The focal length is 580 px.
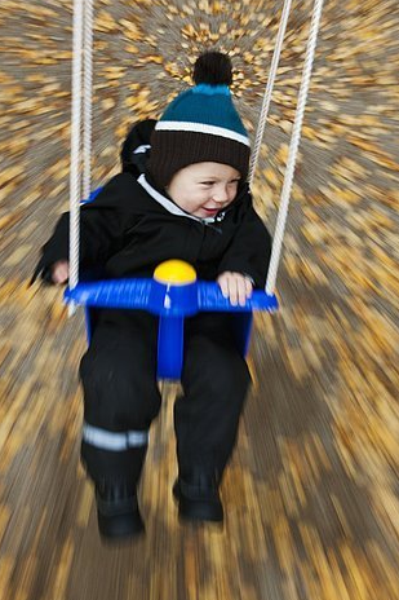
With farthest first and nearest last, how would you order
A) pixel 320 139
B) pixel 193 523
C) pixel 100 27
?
pixel 100 27 > pixel 320 139 > pixel 193 523

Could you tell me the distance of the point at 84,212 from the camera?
3.90 ft

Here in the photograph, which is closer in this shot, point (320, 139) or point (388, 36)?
point (320, 139)

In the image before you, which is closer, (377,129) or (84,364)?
(84,364)

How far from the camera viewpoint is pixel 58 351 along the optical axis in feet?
5.28

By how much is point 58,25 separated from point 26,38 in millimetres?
351

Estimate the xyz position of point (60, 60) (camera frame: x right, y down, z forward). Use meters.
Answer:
(-0.82, -1.41, 3.37)

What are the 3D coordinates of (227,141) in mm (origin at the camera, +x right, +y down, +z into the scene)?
(57, -316, 1149)

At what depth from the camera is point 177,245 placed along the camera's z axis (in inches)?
47.4

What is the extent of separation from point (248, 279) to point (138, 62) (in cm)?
289

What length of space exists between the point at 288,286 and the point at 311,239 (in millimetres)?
339

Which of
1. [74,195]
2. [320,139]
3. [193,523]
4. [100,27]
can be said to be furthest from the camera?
[100,27]

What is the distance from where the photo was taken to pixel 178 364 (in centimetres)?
106

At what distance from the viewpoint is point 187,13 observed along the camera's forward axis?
4.39 m

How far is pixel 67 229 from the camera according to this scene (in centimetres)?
109

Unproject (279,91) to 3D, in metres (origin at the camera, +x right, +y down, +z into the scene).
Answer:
(0.47, -1.23, 3.39)

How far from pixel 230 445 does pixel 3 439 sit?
1.97ft

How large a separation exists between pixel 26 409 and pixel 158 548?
0.49 meters

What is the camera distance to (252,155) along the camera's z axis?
1.35 metres

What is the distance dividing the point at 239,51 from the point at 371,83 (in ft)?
3.16

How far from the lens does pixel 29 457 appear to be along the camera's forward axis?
1315 mm

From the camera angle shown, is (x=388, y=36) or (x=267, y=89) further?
(x=388, y=36)

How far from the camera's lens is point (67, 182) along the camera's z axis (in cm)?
238
